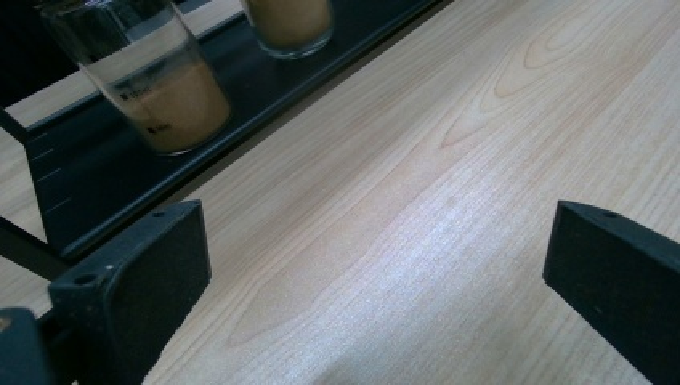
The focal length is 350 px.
[INFO] pixel (92,153) z distance from camera (cm): 21.3
[INFO] pixel (469,217) distance from lens (cm): 13.0
[INFO] pixel (39,174) z distance from camera (cm): 21.2
[INFO] depth at pixel (427,162) (cm): 15.6
